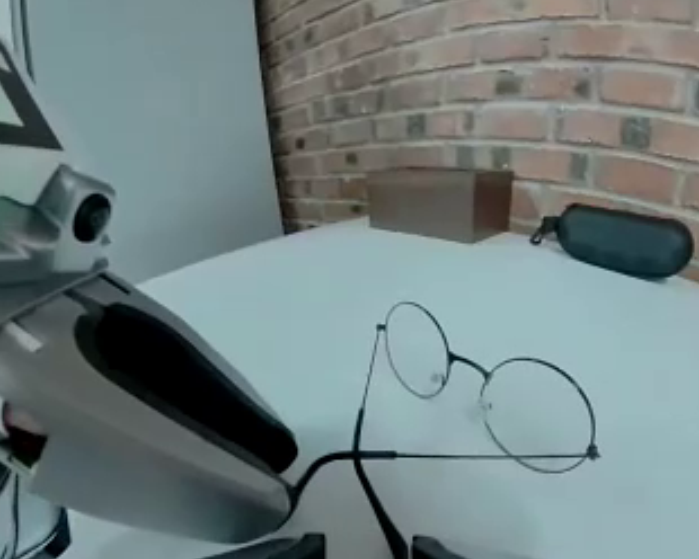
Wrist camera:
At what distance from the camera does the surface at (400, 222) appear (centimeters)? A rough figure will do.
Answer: 55 cm
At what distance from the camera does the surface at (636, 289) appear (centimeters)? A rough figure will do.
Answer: 31 cm
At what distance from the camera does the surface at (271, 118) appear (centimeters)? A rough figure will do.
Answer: 94 cm
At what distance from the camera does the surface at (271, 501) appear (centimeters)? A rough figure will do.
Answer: 9 cm
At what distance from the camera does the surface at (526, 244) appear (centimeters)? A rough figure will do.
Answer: 46 cm
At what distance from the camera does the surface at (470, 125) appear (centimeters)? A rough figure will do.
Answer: 54 cm
